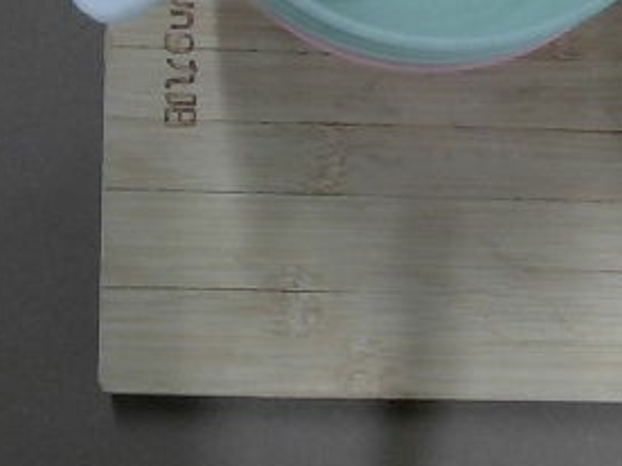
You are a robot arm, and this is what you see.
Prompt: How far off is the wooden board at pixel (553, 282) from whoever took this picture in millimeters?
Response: 325 mm

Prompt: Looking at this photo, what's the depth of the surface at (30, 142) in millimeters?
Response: 352 mm

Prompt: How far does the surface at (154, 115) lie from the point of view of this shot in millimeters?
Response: 334 mm

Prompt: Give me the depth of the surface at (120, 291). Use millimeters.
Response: 336 mm

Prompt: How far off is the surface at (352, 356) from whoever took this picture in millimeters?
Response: 331 mm

